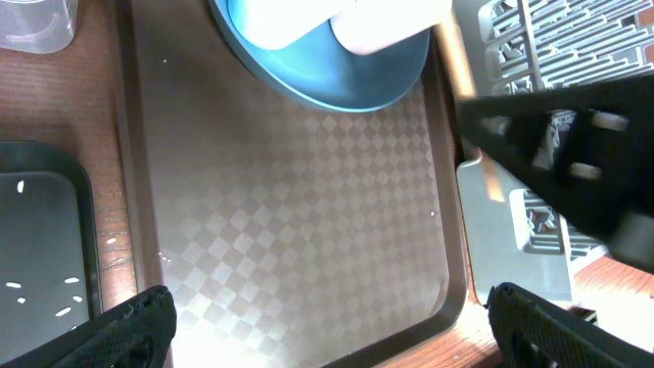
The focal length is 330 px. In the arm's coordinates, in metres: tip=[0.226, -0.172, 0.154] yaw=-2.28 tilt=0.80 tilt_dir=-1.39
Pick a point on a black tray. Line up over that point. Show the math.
Black tray: at (48, 246)
Where the gripper would land: (202, 257)
Gap right in the image ≈ -0.084 m
Gap up in the image ≈ 0.008 m
Image right, in the arm's axes = (cos(yaw), sin(yaw)) = (cos(-2.28), sin(-2.28)) = (-0.651, -0.759)
Image up, in the arm's axes = (-sin(yaw), cos(yaw)) = (0.759, -0.651)
Move = gap right × image right + gap up × image up = -0.084 × (-0.651, -0.759) + 0.008 × (0.759, -0.651) = (0.061, 0.059) m
Target = tip + move = (0.226, -0.172) + (0.061, 0.059) = (0.287, -0.113) m
Distance to move = √(0.061² + 0.059²) = 0.085 m
Lined up before the move (within 0.02 m)? 0.085 ≥ 0.02, so no
